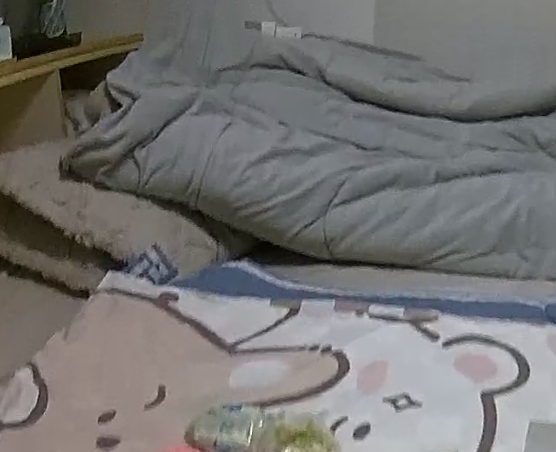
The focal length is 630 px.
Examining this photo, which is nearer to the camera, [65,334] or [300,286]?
[65,334]

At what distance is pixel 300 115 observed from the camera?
104.6 cm

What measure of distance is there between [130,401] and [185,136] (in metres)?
0.422

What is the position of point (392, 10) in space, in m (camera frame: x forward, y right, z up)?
(1.320, 0.225, 0.477)

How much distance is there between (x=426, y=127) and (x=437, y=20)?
37.4 centimetres

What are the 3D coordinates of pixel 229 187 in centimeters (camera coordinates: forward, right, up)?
(89.4, -6.9, 5.6)

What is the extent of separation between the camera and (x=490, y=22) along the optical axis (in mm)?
1252

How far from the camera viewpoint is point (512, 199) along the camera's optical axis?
2.806 ft

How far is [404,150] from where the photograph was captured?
3.253 ft

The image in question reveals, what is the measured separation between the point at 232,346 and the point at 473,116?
67.0 cm

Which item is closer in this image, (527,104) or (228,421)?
(228,421)

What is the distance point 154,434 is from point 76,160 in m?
0.475

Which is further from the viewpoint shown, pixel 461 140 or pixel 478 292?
pixel 461 140

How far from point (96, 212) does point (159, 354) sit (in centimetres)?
29.3

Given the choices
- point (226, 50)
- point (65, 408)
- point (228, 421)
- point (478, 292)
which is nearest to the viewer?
point (228, 421)

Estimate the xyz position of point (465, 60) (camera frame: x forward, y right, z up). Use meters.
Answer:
(1.290, 0.381, 0.365)

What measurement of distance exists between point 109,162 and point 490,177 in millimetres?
555

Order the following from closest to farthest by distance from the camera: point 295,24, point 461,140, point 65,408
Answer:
point 65,408 < point 461,140 < point 295,24

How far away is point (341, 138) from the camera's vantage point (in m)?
1.009

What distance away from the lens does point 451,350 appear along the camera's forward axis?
0.634m

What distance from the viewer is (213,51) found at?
1.167 m

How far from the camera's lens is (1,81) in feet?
3.485

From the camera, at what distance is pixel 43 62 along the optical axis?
1.167 meters
